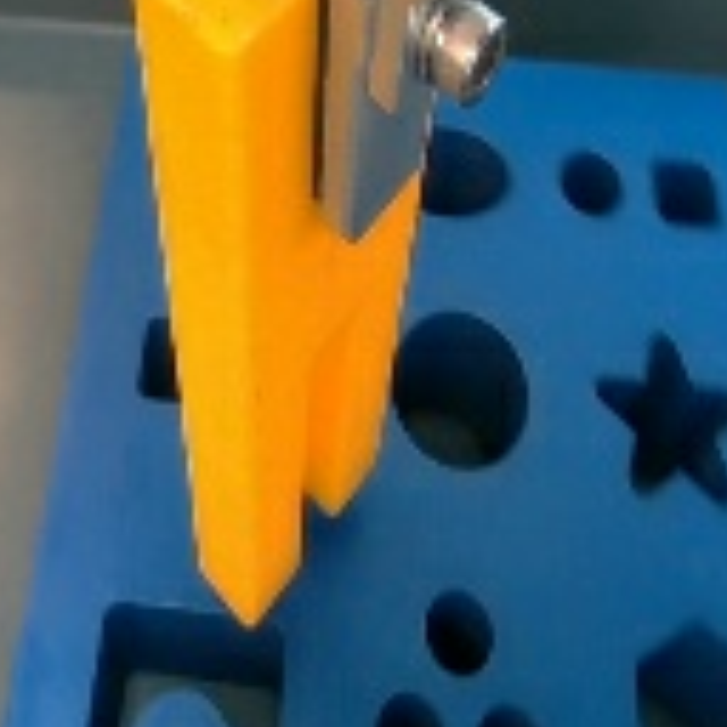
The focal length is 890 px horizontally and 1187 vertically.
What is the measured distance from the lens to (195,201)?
0.135m

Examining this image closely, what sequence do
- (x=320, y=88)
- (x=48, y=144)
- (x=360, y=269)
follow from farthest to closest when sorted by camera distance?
(x=48, y=144) > (x=360, y=269) > (x=320, y=88)

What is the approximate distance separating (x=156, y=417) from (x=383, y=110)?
157mm

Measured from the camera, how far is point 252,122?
0.397 feet

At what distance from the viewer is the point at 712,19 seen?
401mm

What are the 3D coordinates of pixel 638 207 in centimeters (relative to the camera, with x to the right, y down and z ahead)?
(9.4, -4.1, 31.8)

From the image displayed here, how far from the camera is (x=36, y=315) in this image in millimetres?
333

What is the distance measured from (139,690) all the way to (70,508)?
5.5 centimetres

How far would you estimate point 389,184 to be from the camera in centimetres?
14.4

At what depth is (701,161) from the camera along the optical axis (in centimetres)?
32.9

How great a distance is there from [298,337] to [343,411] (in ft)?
0.147

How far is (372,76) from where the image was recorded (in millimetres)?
123

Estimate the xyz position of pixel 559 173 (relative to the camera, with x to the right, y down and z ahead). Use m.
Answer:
(0.068, -0.051, 0.321)

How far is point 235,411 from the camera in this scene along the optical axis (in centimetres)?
17.2

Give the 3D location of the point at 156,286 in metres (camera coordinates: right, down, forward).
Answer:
(-0.068, -0.019, 0.286)

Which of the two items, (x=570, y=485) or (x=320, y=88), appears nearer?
(x=320, y=88)

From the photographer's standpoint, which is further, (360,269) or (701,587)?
(701,587)

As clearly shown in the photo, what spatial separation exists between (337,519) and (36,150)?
197mm

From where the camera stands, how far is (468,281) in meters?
0.299

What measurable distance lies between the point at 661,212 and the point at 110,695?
0.767ft

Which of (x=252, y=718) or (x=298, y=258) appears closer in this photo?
(x=298, y=258)

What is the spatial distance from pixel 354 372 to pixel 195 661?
10.9 centimetres

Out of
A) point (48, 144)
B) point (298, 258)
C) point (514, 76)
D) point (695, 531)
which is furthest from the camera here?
point (48, 144)
